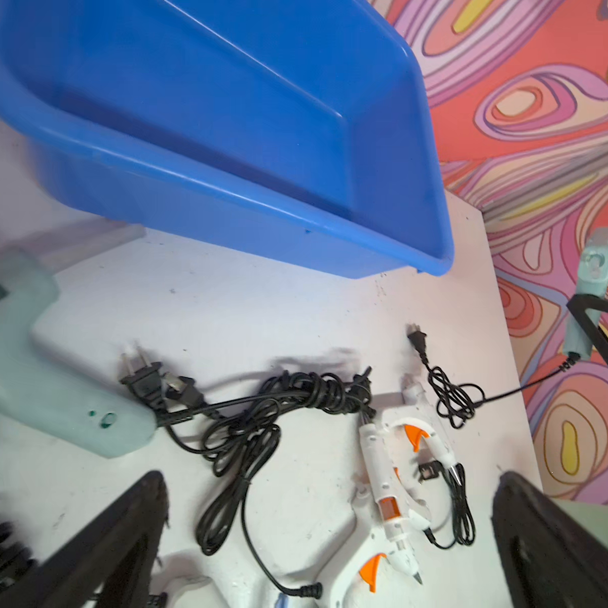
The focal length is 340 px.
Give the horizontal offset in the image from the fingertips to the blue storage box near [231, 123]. Left: 0.109 metres.
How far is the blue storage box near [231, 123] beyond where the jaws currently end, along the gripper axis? Around 0.360 metres.
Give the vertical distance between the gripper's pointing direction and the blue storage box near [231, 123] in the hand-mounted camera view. Up: 0.080 metres.
